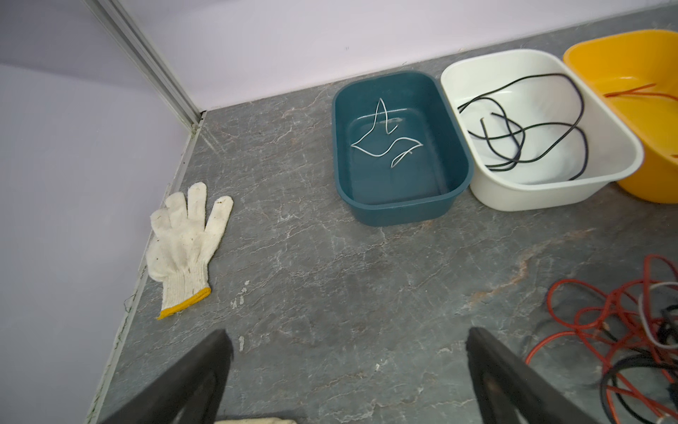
the white bin at column 531, row 196 forward separation from fingertips along the approach axis = 17.6cm
claw tip to the teal bin at column 400, row 215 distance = 20.7cm
hand lateral shift for the white bin at column 531, row 196 = 21.0cm right
